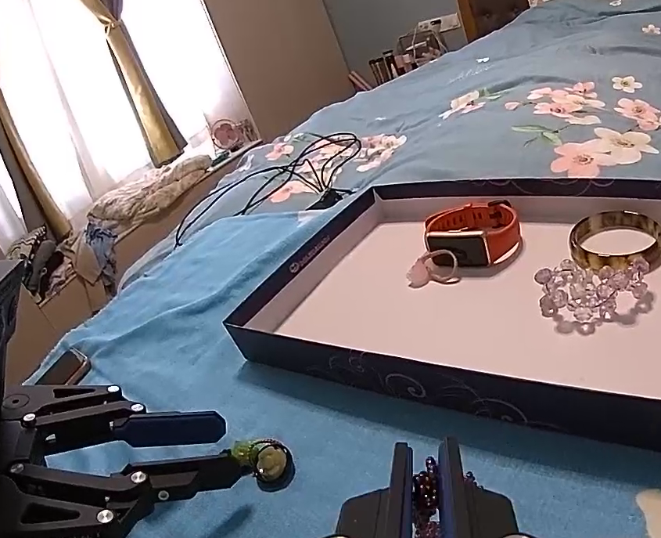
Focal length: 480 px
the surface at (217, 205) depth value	107.1 cm
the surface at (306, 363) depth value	27.2 cm
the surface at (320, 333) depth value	31.3 cm
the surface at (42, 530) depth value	14.0 cm
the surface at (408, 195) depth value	39.7 cm
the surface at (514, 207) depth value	33.3 cm
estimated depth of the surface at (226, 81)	251.1 cm
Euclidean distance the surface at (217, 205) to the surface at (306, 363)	86.0 cm
